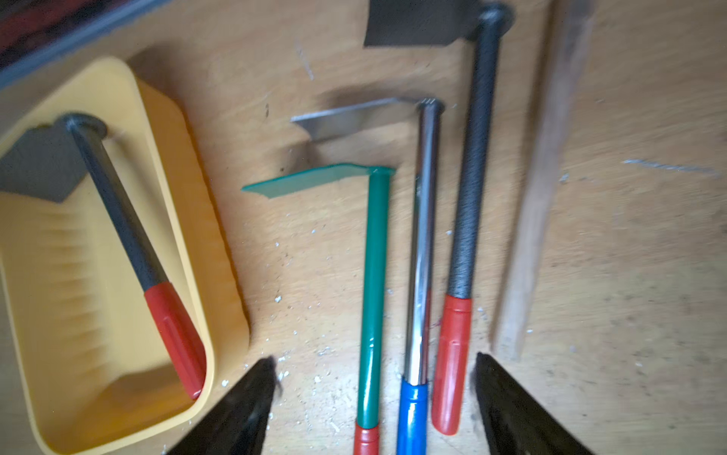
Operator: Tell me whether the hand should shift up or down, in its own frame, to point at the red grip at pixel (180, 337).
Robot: For pointing at the red grip at pixel (180, 337), the required vertical shift in the gripper's frame is down.
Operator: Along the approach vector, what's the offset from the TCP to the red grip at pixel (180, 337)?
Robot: 0.106 metres from the fingertips.
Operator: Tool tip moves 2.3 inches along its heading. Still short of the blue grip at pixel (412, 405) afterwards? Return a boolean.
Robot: True
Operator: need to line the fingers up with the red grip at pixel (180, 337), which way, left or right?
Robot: Easy: left.
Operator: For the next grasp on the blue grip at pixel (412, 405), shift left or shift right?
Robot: My answer: right.
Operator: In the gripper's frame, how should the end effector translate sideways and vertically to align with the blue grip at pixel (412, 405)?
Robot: Move 0.039 metres to the right and 0.151 metres down.
